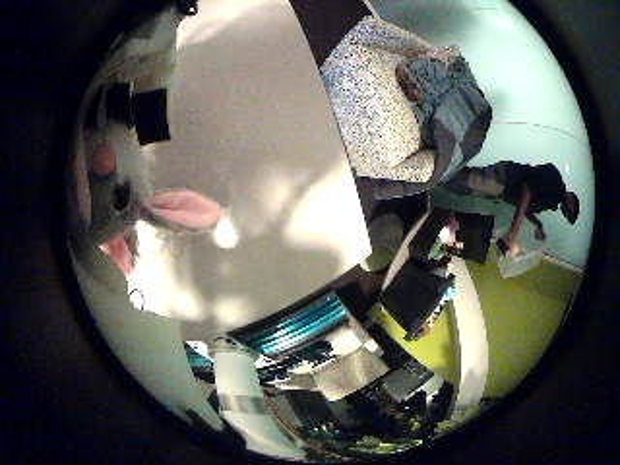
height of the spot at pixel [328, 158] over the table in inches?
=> 0.0
